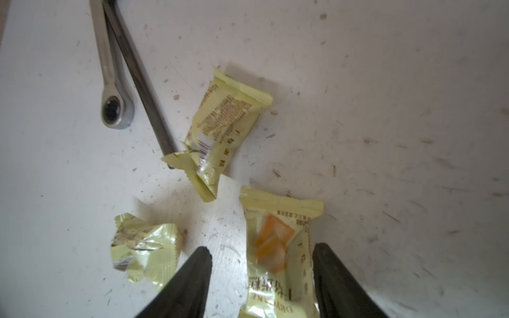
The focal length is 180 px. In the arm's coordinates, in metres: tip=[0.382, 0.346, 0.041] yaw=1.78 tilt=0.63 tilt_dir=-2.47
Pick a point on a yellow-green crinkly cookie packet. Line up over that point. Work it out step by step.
Yellow-green crinkly cookie packet: at (278, 247)
Going straight down, the gripper lands at: (260, 254)
Error right in the picture ≈ 0.009 m
Error up in the picture ≈ 0.004 m
Picture right, in the arm's axes = (cos(yaw), sin(yaw)) = (cos(1.78), sin(1.78)) = (-0.208, 0.978)
Picture up, in the arm's axes = (-sin(yaw), cos(yaw)) = (-0.978, -0.208)
Move = error right × picture right + error up × picture up = 0.009 × (-0.208, 0.978) + 0.004 × (-0.978, -0.208) = (-0.006, 0.008) m
Goal = tip + move = (0.382, 0.346) + (-0.006, 0.008) = (0.376, 0.354) m
Distance to move = √((-0.006)² + 0.008²) = 0.010 m
Lined up already (within 0.02 m)? 0.010 < 0.02, so yes
